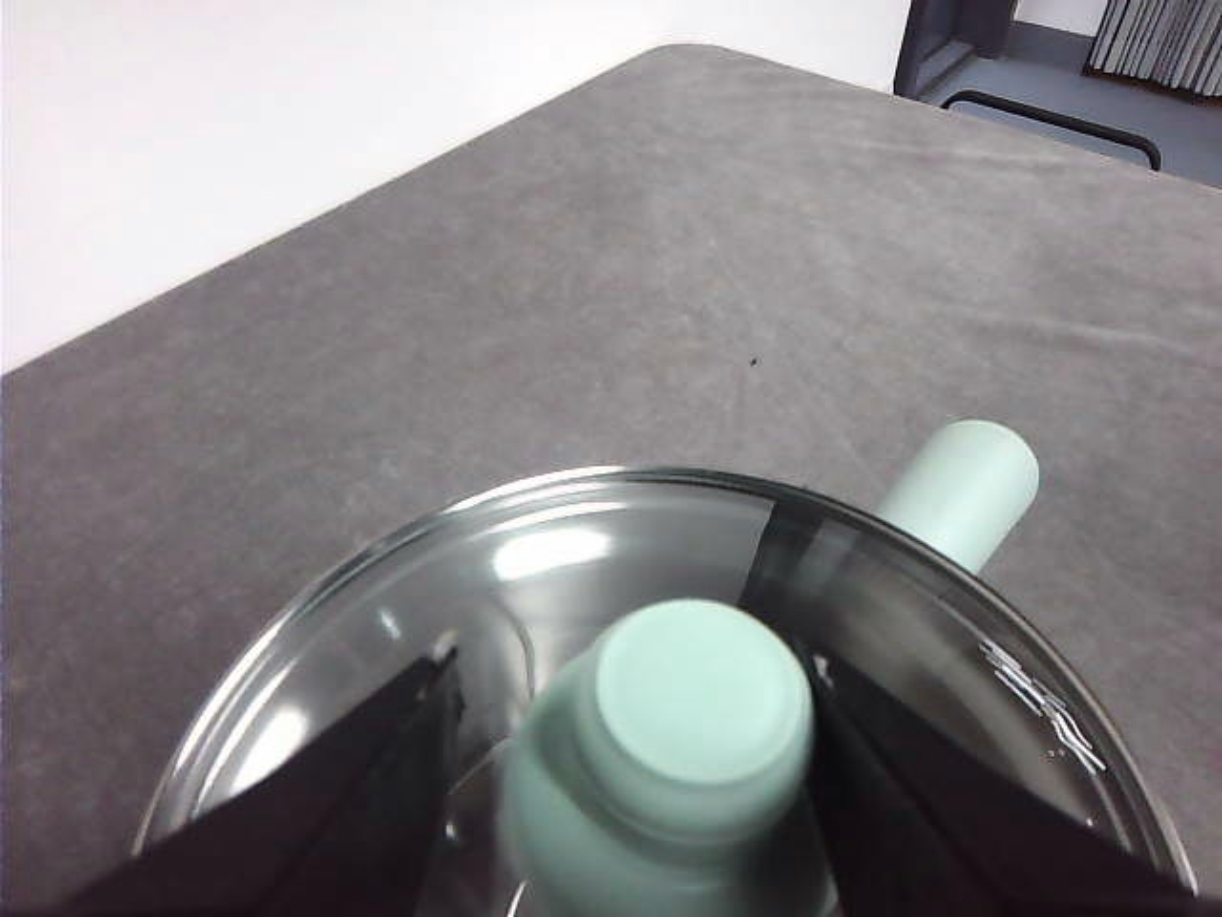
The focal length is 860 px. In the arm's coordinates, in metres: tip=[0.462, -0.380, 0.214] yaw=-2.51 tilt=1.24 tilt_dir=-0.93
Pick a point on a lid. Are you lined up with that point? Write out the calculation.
Lid: at (516, 574)
Spot straight below the gripper: (632, 667)
Gap right in the image ≈ -0.025 m
Gap up in the image ≈ 0.049 m
Image right, in the arm's axes = (cos(yaw), sin(yaw)) = (cos(-2.51), sin(-2.51)) = (-0.807, -0.590)
Image up, in the arm's axes = (-sin(yaw), cos(yaw)) = (0.590, -0.807)
Move = gap right × image right + gap up × image up = -0.025 × (-0.807, -0.590) + 0.049 × (0.590, -0.807) = (0.049, -0.025) m
Goal = tip + move = (0.462, -0.380) + (0.049, -0.025) = (0.511, -0.405) m
Length of the move = √(0.049² + (-0.025)²) = 0.055 m
Lined up (within 0.02 m)? 0.055 ≥ 0.02, so no
